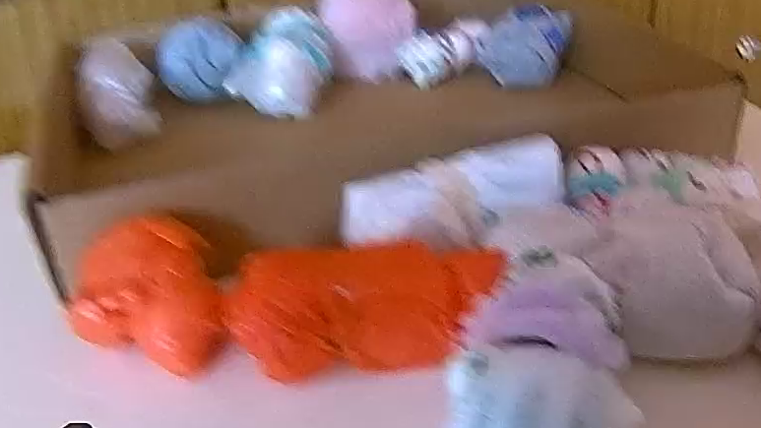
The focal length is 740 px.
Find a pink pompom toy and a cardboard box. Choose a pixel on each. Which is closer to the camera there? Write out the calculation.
Pink pompom toy: at (368, 22), depth ≈ 41.1 cm
Cardboard box: at (253, 182), depth ≈ 25.5 cm
Compare the depths: 25.5 < 41.1
Answer: cardboard box
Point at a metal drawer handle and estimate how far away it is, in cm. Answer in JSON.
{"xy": [751, 48], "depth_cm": 58.9}
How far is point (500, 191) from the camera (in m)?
0.257
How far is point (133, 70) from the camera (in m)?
0.384
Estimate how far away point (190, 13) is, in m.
0.432
